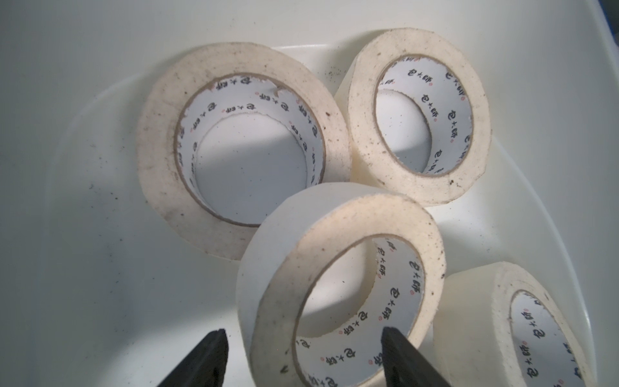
From the camera, how far is the tilted roll at pixel 334,234? In cm, please. Just the number.
8.5

The tilted roll at pixel 334,234 — how much sideways and how much up or down to line up? In cm, please. Just the number. Positive means right and up.
[1.1, 3.9]

